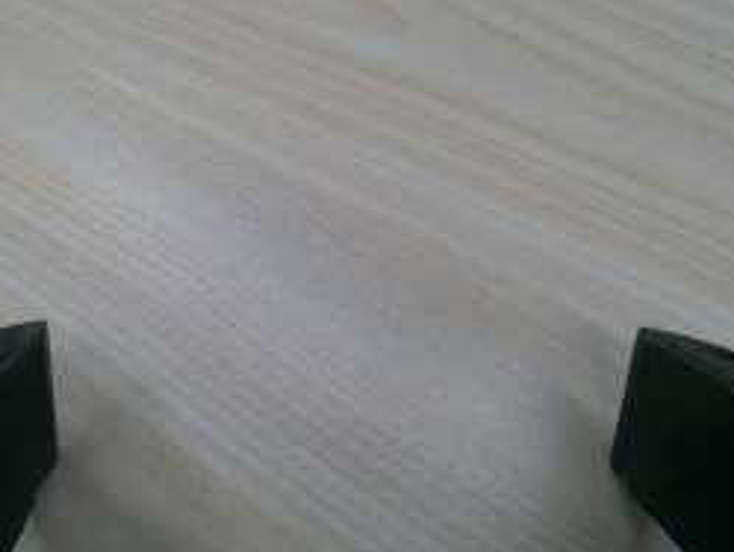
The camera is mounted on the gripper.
1. I'd like the distance from the camera to the spot at 555,172. (in cm) No need to be exact. Don't use digits.
Thirteen centimetres
2. Is the spot at 647,420 or the spot at 458,208 the nearer one?
The spot at 647,420
3. Give me the direct distance from the spot at 178,252 to the spot at 682,119. (in cm) No need to be exact. Don't use digits.
Eleven centimetres
4. Estimate the distance that separates the spot at 647,420 and the spot at 178,214. (in cm) No need to be exact. Don't use digits.
Eight centimetres
5. depth check: the spot at 682,119 beyond the spot at 19,125?
Yes
6. Can you tell how far the spot at 178,252 is from the camera? (in cm) No need to be exact. Don't use digits.
Eleven centimetres
7. How far into the scene is the spot at 178,214, counting from the camera? (in cm) No need to be exact. Don't use digits.
Twelve centimetres
